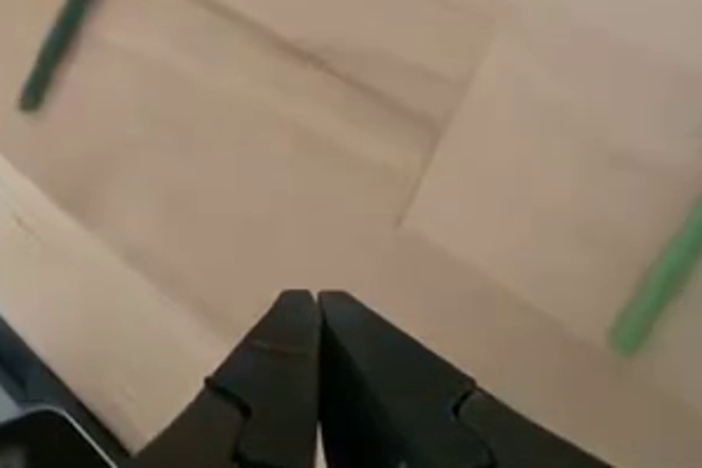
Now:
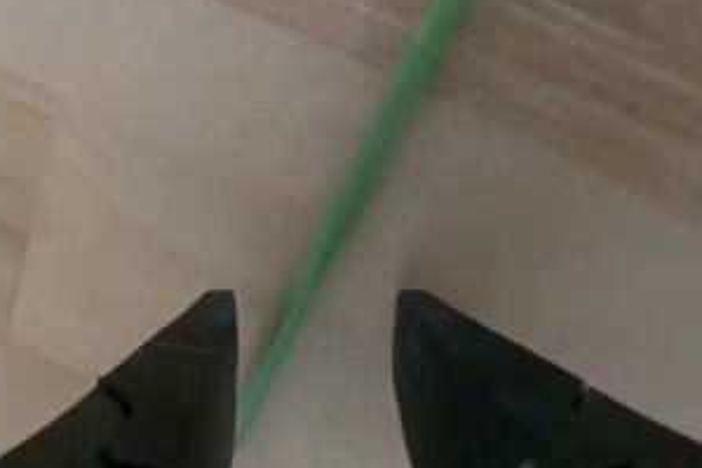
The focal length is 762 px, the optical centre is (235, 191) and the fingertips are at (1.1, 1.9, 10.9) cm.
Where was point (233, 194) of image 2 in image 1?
[669, 83]
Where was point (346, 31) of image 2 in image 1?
out of view
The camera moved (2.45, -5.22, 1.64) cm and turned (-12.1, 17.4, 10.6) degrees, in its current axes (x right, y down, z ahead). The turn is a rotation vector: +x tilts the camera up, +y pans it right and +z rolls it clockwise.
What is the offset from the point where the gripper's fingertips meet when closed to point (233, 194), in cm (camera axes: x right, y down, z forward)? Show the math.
Same point in image 1: (669, 83)
Lens distortion: small
Without the rotation = (669, 83) rotated by (12.1, -17.4, -10.6) degrees = (378, -122)
Parallax in y = -122 - 194 = -316 px
Pixels from centre = -122 - 191 = -313 px
Depth = (focal length * move down - pixels from centre * move ahead) / parallax = (762 * (-5.22) - (-313) * 1.64) / (-316) = (-3977.64 - (-513.32)) / (-316) = -3464.32 / (-316) = 11.0 cm
Right of the camera = (x - centre x) * depth / focal length = (233 - 235) * 11.0 / 762 = 0.0 cm
Down from the camera = (y - centre y) * depth / focal length = (194 - 191) * 11.0 / 762 = 0.0 cm
Offset = (right, down, depth) - fingertips = (0.0, 0.0, 11.0) - (1.1, 1.9, 10.9) = (-1.1, -1.9, 0.1) cm
Between the fingers? maybe
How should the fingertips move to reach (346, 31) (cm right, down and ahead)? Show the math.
Same point in image 1: out of view, so can't triangulate
Depth by eye ~ 9.6 cm
Right of the camera = (x - centre x) * depth / focal length = (346 - 235) * 9.6 / 762 = 1.4 cm
Down from the camera = (y - centre y) * depth / focal length = (31 - 191) * 9.6 / 762 = -2.0 cm
Offset = (right, down, depth) - fingertips = (1.4, -2.0, 9.6) - (1.1, 1.9, 10.9) = (0.3, -3.9, -1.3) cm
Between the fingers? no
